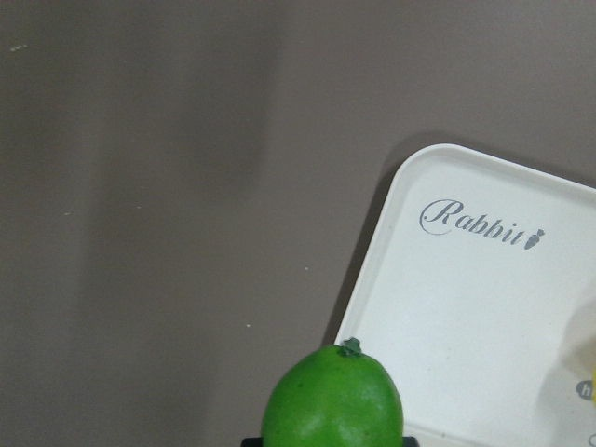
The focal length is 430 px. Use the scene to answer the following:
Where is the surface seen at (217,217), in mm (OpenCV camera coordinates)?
(-59, -6, 316)

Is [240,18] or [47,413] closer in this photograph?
[240,18]

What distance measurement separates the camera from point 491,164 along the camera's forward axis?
0.296 meters

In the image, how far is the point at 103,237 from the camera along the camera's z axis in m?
0.321

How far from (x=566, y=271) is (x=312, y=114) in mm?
217

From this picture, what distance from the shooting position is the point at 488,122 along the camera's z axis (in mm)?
298

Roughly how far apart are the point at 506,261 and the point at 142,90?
286 millimetres

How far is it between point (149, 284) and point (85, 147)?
4.30 inches

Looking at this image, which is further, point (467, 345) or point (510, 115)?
point (467, 345)

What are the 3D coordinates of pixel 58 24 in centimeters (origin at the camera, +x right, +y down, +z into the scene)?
(-16.4, -13.7, 29.3)

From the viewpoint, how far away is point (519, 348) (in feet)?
1.073

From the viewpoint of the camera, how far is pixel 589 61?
0.289 m

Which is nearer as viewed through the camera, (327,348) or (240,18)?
(327,348)

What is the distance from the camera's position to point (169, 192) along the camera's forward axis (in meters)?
0.313

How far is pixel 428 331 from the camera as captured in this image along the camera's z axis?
0.327 meters

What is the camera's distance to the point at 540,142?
11.81 inches

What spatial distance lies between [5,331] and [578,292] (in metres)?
0.438

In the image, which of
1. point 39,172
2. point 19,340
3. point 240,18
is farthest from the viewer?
point 19,340

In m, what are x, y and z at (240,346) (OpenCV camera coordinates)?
(-0.045, 0.093, 0.335)

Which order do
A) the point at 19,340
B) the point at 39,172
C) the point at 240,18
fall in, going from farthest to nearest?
the point at 19,340, the point at 39,172, the point at 240,18

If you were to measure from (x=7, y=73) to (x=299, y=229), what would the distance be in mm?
231

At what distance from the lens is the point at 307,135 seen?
30.3 cm

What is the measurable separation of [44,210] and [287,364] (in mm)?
215
